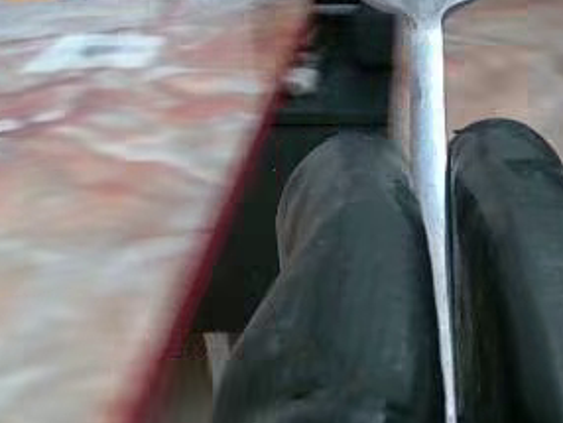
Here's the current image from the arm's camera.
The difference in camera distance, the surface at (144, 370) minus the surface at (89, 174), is -17 cm.
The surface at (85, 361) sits 33 cm from the camera.
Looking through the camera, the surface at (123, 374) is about 32 cm away.
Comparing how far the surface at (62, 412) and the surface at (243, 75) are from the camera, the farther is the surface at (243, 75).
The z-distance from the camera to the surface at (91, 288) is 37 cm.
